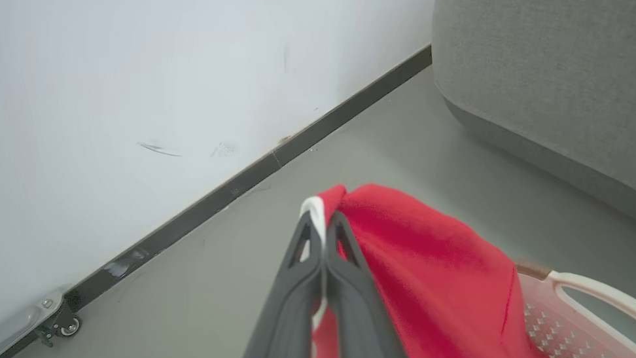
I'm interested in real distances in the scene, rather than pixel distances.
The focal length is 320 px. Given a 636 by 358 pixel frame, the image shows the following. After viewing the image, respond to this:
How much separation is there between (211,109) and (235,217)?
20.6cm

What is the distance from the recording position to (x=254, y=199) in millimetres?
638

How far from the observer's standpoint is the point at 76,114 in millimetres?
454

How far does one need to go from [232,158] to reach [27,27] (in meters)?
0.330

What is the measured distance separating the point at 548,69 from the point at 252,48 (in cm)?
41.7

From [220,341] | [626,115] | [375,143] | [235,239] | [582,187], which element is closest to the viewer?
[626,115]

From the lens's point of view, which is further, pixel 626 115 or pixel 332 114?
pixel 332 114

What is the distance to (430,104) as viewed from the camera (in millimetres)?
665

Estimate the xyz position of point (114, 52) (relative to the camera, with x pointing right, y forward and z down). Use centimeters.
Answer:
(-27.6, 44.1, -17.2)

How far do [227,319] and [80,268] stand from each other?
0.987ft

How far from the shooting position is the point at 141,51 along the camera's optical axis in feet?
1.500

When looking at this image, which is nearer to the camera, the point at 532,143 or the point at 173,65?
the point at 532,143

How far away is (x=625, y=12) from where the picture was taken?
23.6 centimetres

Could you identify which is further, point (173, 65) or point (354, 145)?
point (354, 145)

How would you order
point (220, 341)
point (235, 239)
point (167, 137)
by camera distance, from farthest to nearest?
point (235, 239), point (167, 137), point (220, 341)

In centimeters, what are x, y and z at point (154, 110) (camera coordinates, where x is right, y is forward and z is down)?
(-25.2, 50.4, -10.5)

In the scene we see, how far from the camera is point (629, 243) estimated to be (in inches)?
14.65

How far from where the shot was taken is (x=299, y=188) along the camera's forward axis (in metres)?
0.622

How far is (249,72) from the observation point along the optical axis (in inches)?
21.65

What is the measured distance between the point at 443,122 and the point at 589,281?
45.0 centimetres

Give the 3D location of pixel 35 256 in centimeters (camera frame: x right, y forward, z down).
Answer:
(-46.2, 51.1, 12.6)

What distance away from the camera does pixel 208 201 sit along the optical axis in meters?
0.628

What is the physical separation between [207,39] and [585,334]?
570 mm
